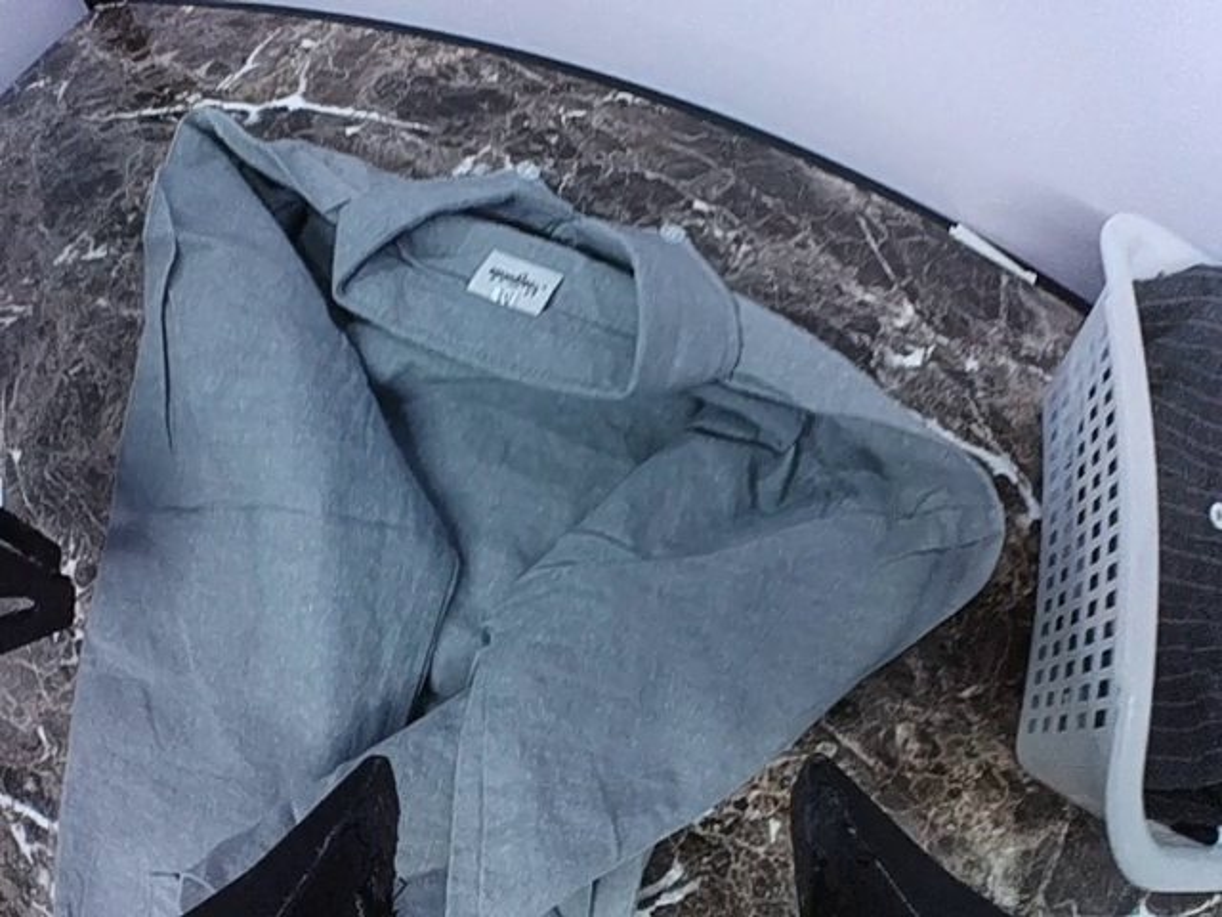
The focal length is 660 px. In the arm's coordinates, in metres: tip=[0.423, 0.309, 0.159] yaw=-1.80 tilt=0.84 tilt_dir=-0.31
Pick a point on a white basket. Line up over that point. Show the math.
White basket: pixel (1079, 574)
Where the gripper would land: (571, 758)
Offset right in the image ~ 0.197 m
Offset up in the image ~ 0.048 m
Image right, in the arm's axes = (cos(yaw), sin(yaw)) = (cos(-1.80), sin(-1.80)) = (-0.227, -0.974)
Image up, in the arm's axes = (-sin(yaw), cos(yaw)) = (0.974, -0.227)
Move = offset right * image right + offset up * image up = 0.197 * (-0.227, -0.974) + 0.048 * (0.974, -0.227) = (0.002, -0.203) m
Goal = tip + move = (0.423, 0.309) + (0.002, -0.203) = (0.425, 0.106) m
Length of the move = sqrt(0.002**2 + (-0.203)**2) = 0.203 m
Lined up to begin with (within 0.02 m)? 0.203 >= 0.02, so no
